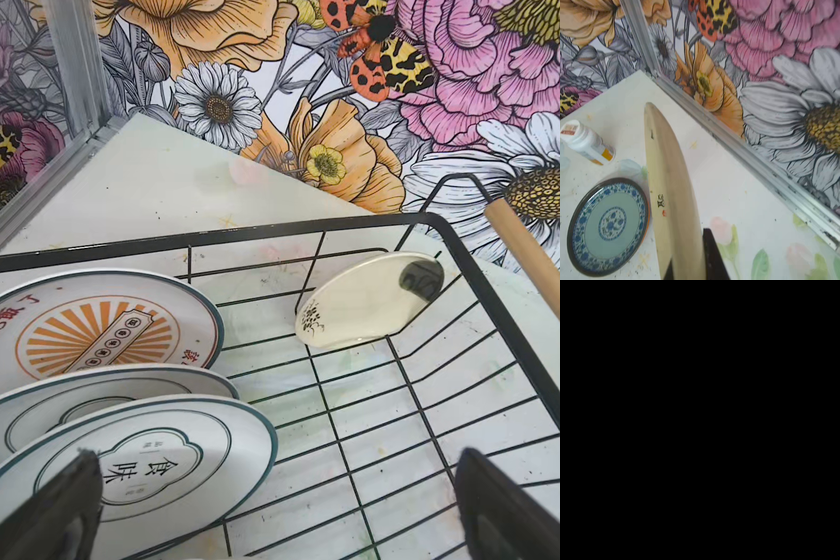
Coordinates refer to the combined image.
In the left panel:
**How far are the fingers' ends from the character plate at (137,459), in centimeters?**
17.0 cm

